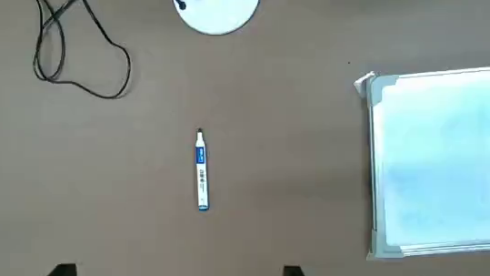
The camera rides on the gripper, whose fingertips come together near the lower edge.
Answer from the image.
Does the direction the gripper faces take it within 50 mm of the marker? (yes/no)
yes
